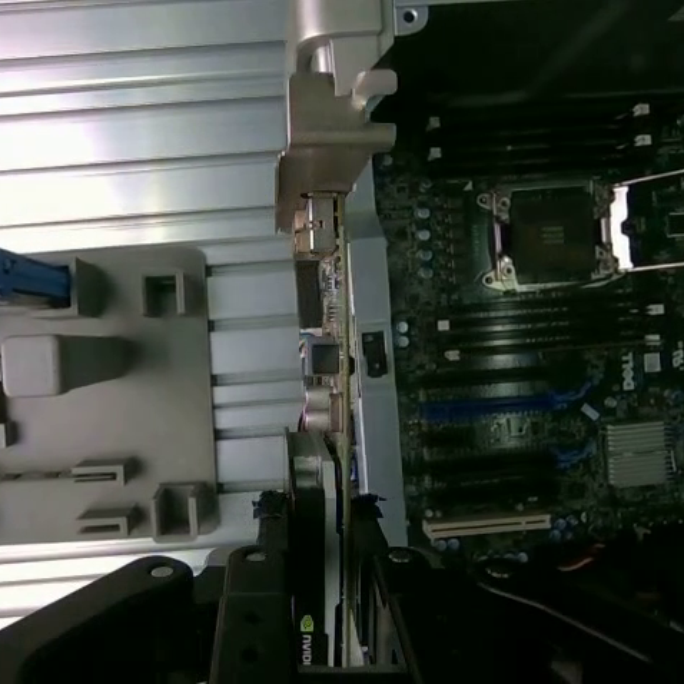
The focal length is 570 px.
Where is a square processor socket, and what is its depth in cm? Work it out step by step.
Position in the image: (553, 229)
Endpoints: (549, 187), (555, 282)
Size in pixels = √((555 - 549)² + (282 - 187)²) = 95 px
Physical size ≈ 6.6 cm
Depth = focal length × physical size / size in pixels = 570 × 6.6 / 95 = 39.6 cm
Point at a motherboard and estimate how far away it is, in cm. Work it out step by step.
Position in the image: (568, 282)
Endpoints: (557, 105), (575, 541)
Size in pixels = √((575 - 557)² + (541 - 105)²) = 436 px
Physical size ≈ 30.6 cm
Depth = focal length × physical size / size in pixels = 570 × 30.6 / 436 = 40.0 cm
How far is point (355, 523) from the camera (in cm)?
13.8
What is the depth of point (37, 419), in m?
0.404
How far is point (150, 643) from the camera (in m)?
0.094
